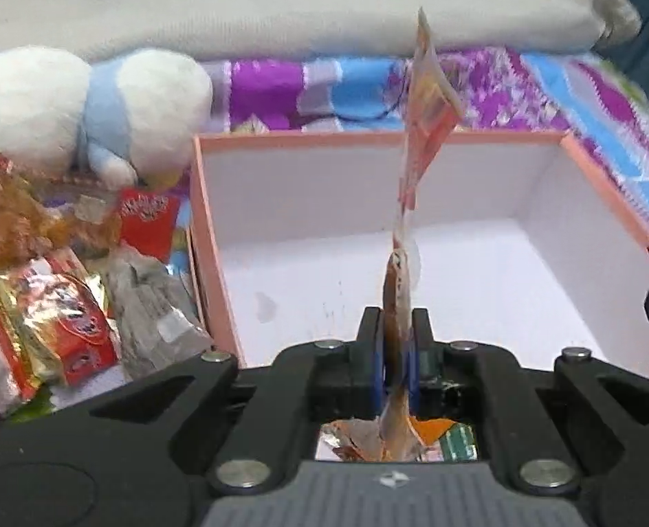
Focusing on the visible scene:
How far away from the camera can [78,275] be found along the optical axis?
34.0cm

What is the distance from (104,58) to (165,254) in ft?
0.790

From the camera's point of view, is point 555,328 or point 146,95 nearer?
point 146,95

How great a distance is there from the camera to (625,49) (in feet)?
6.550

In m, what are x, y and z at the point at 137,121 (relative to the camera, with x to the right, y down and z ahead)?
(-0.147, -0.105, 0.369)

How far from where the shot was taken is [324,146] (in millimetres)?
360

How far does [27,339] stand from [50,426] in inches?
11.16

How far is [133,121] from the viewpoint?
36.8 cm

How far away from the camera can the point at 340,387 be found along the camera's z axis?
99 millimetres

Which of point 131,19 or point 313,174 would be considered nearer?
point 313,174

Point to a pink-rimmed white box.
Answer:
(222, 264)

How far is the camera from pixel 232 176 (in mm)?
356

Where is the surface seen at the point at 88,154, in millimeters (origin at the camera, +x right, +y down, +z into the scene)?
(-191, -80, 373)

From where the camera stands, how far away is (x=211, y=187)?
359 mm

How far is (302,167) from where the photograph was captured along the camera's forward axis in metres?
0.370

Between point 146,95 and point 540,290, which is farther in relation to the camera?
point 540,290

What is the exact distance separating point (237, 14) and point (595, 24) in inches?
29.54

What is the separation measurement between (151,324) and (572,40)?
35.15 inches

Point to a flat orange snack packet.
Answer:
[425,112]
